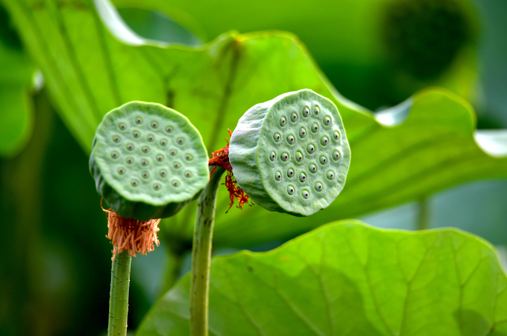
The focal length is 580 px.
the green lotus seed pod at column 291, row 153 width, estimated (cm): 9.0
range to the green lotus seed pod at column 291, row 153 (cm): 42.6
